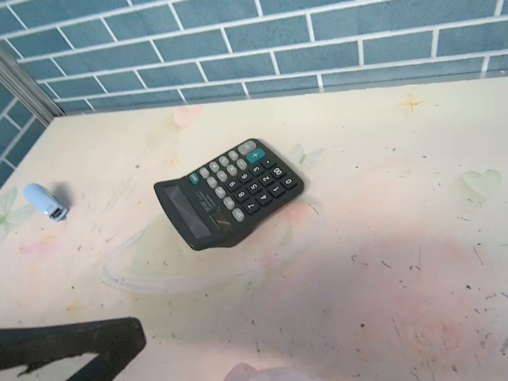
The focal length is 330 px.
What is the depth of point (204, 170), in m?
0.42
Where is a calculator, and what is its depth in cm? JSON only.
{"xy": [216, 203], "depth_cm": 38.3}
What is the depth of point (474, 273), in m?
0.29
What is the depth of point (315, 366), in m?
0.28
